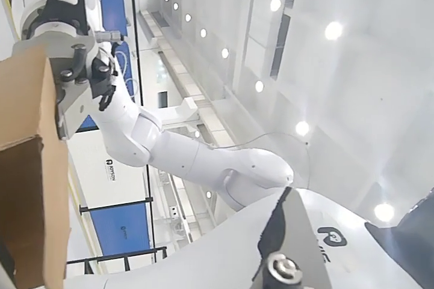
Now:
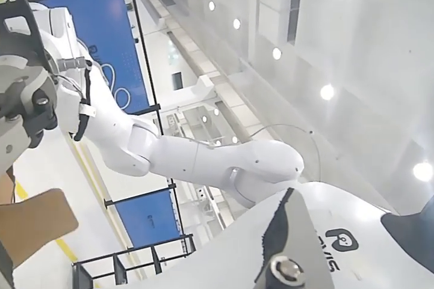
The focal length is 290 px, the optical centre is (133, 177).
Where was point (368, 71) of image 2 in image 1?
[341, 112]
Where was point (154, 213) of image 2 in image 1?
[128, 224]
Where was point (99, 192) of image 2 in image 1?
[75, 197]
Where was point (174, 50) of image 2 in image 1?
[163, 70]
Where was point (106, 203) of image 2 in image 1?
[81, 210]
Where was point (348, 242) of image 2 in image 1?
[337, 239]
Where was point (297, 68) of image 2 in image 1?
[277, 102]
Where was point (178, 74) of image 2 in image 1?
[164, 93]
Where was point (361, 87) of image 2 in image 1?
[334, 126]
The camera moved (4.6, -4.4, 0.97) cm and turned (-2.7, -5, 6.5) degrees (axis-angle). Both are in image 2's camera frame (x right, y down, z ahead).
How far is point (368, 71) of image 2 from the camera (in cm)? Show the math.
Match in image 1: (341, 112)
Lens distortion: too large to triangulate
Depth by eye ≈ 369.8 cm
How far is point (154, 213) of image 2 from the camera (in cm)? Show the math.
Match in image 1: (128, 224)
Lens distortion: small
With the camera's turn undone = (128, 224) rotated by (2.7, 5, -6.5) degrees = (158, 209)
Parallax in x = 158 − 154 = 4 px, too small to triangulate
Depth by eye ≈ 385.7 cm
